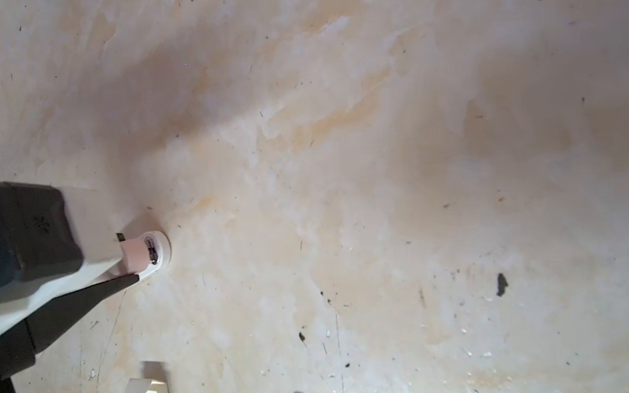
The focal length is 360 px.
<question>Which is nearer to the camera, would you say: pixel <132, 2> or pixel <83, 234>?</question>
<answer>Pixel <83, 234> is closest.</answer>
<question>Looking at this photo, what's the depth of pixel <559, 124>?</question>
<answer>It's 14.6 centimeters away.</answer>
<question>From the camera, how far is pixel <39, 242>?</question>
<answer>I'd say 10.3 centimeters.</answer>
